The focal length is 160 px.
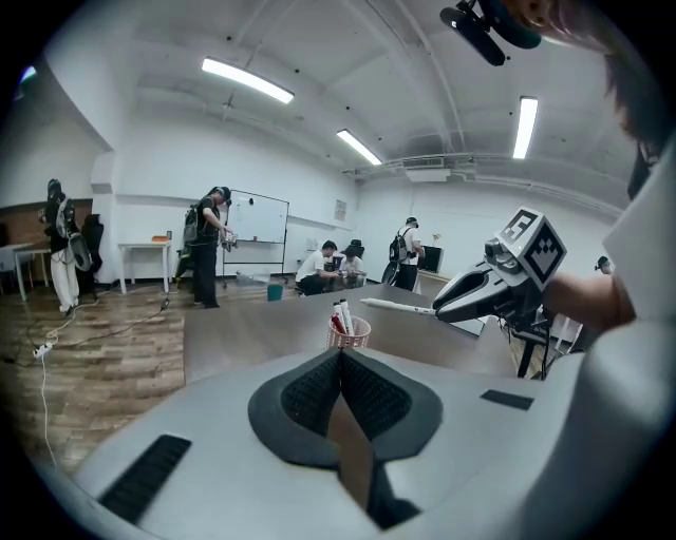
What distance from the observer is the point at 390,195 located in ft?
13.268

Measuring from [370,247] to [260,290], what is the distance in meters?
3.135

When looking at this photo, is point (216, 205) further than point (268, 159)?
No

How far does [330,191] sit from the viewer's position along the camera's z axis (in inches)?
153.83

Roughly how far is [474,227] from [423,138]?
213.6cm

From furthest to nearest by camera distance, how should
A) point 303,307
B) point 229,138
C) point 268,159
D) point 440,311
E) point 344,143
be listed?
point 344,143 → point 268,159 → point 229,138 → point 303,307 → point 440,311

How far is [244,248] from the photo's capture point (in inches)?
108.85

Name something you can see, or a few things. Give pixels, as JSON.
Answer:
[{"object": "pen holder", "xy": [348, 332]}, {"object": "marker", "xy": [395, 306]}]

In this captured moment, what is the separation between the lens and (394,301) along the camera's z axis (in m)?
0.825

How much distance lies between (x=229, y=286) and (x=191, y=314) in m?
2.617

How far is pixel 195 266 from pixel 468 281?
2196mm

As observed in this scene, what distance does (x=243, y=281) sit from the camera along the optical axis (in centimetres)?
264.1

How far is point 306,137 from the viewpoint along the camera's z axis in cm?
271.3

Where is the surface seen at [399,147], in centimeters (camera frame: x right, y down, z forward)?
(135.9, -274.2, 291.5)

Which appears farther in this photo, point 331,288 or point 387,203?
point 387,203

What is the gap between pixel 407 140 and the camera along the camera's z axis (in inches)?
104.45

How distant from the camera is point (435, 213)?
3313 mm

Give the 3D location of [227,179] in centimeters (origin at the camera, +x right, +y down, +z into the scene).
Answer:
(-194.7, -158.7, 225.6)
